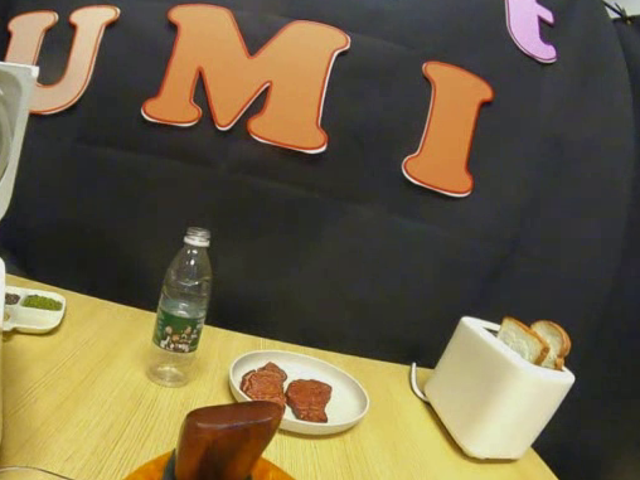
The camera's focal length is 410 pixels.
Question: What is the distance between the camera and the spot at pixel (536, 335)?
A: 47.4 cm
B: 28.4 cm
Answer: A: 47.4 cm

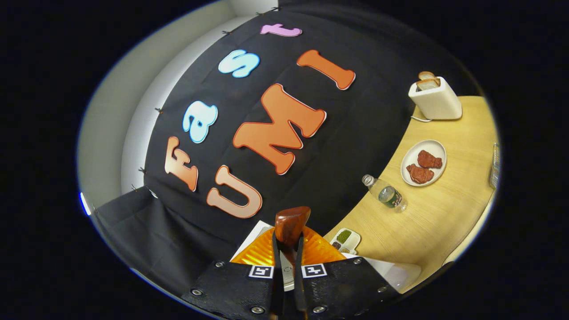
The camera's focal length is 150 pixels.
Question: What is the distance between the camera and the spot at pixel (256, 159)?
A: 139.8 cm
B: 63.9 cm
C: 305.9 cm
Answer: B: 63.9 cm

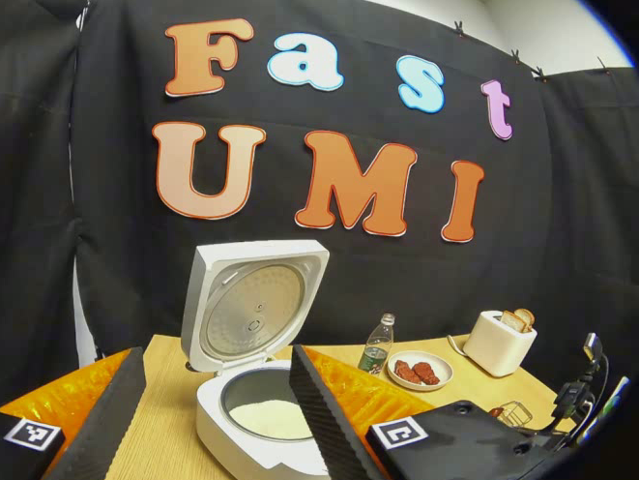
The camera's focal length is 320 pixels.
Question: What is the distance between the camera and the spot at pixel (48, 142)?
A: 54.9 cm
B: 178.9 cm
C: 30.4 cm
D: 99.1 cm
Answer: A: 54.9 cm

